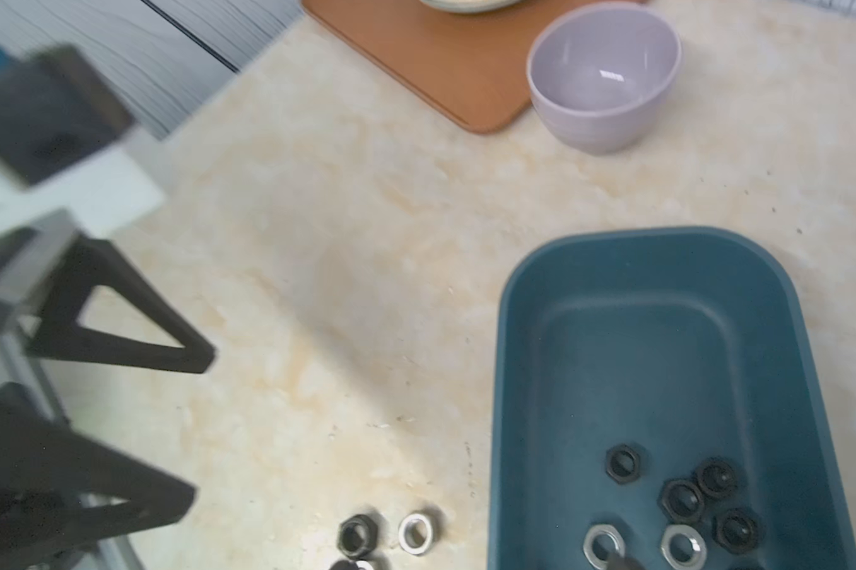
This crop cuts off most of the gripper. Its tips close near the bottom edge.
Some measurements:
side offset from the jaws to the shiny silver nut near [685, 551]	Right: 114 mm.
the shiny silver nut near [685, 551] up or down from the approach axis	Down.
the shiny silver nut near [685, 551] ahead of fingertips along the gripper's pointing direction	104 mm.
